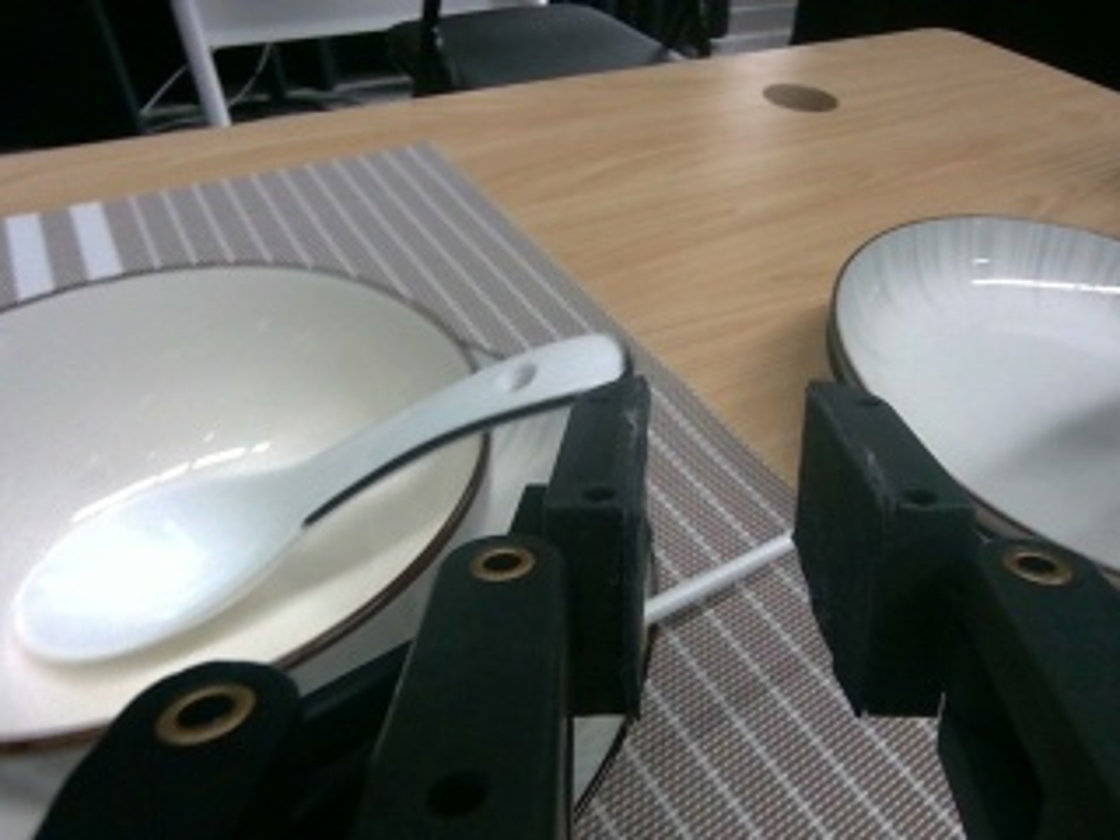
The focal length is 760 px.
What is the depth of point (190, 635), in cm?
14.1
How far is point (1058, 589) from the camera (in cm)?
6.7
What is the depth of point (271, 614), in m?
0.144
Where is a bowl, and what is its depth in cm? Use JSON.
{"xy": [176, 460], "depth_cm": 17.4}
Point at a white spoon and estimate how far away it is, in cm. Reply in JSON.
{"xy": [278, 509], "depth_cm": 15.5}
